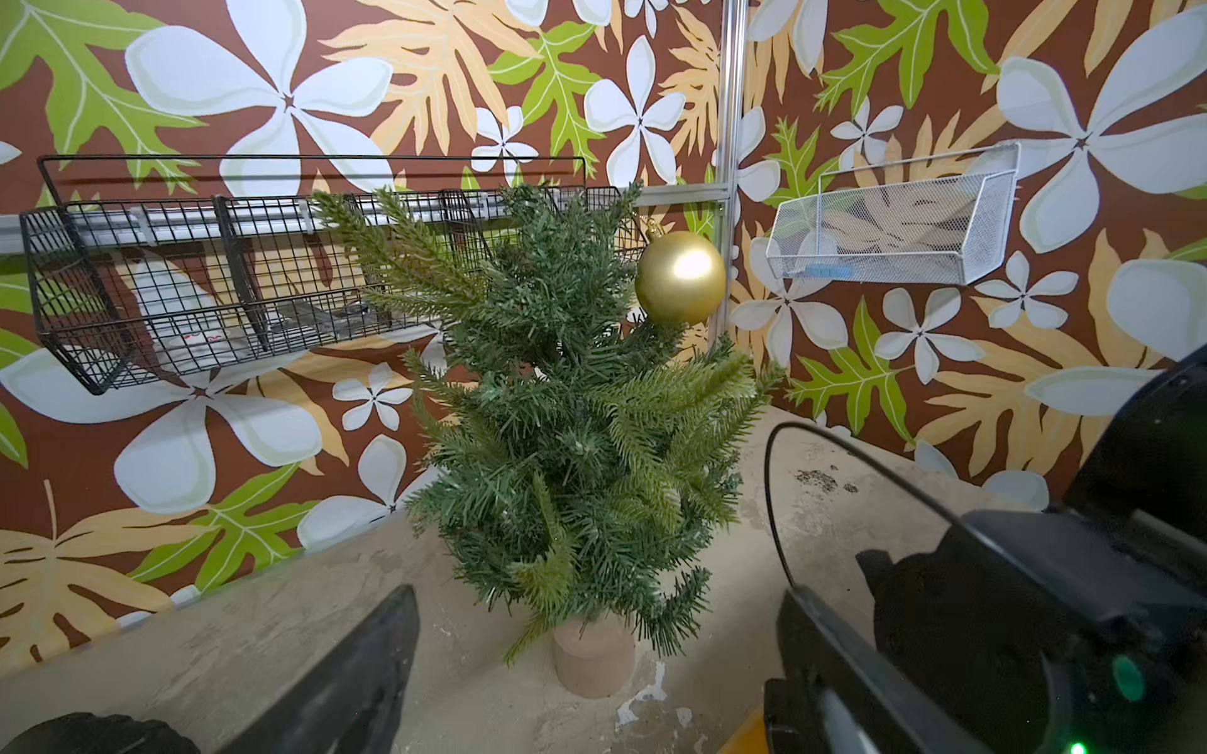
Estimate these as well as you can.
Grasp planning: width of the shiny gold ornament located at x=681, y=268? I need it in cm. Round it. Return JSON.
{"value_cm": 5}
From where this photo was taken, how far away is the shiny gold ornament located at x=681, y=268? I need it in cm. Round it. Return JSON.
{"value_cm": 25}
